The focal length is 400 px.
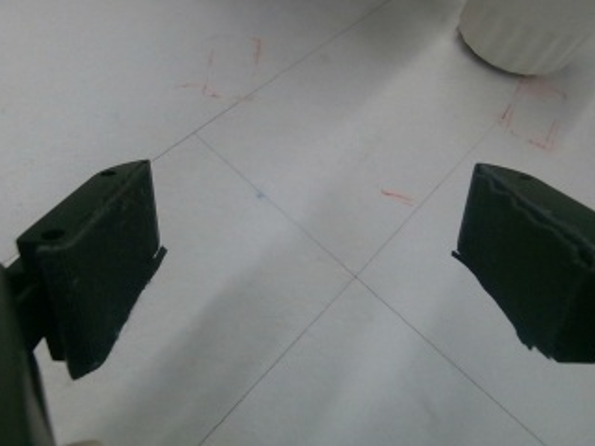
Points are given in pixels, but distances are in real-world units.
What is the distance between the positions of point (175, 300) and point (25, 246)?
7.4cm

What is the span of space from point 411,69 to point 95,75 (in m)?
0.154

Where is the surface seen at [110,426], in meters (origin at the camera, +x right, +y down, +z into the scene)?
(-0.055, 0.060, 0.115)

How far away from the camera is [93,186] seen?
8.3 cm

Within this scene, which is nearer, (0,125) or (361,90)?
(0,125)

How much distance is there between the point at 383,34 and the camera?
0.219 meters

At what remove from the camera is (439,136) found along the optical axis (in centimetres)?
18.9

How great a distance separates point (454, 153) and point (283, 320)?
111mm

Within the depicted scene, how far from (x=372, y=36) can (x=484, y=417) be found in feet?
0.606

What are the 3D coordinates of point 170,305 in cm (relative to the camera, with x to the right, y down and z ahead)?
(-4.4, 2.8, 13.6)

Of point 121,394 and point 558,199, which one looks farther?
point 121,394

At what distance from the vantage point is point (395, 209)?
167mm

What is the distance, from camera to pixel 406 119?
19.2cm

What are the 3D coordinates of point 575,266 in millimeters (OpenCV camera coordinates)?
(48, 8, 71)

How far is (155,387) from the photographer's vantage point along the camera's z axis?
0.402 ft

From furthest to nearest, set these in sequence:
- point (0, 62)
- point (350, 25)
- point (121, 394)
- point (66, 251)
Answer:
point (350, 25)
point (0, 62)
point (121, 394)
point (66, 251)

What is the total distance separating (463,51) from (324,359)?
0.596 ft

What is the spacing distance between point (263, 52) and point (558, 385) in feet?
0.612

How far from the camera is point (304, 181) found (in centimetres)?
16.7

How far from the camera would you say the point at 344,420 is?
0.125m

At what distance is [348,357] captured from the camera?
135 mm

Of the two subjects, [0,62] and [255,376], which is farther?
[0,62]

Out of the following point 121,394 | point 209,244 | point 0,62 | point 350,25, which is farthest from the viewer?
point 350,25
